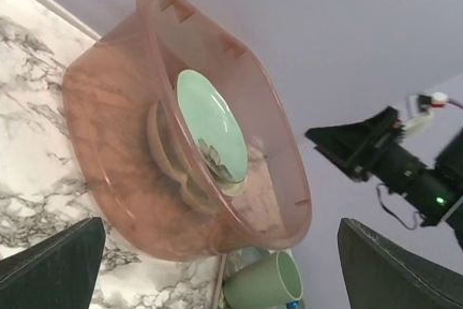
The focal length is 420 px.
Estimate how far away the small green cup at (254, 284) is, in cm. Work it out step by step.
True size: about 12.0 cm
Edge pixels: (224, 292), (299, 273)
Apparent size = sqrt((299 - 224)^2 + (292 - 273)^2) = 77 px
Depth = focal length * true size / apparent size = 420 * 12.0 / 77 = 65.5 cm
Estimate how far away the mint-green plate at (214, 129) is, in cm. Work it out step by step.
True size: about 19.8 cm
Edge pixels: (183, 70), (242, 180)
Apparent size = sqrt((242 - 183)^2 + (180 - 70)^2) = 125 px
Depth = focal length * true size / apparent size = 420 * 19.8 / 125 = 66.5 cm
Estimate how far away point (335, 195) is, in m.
1.046
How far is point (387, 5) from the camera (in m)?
0.715
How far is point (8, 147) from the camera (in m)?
0.406
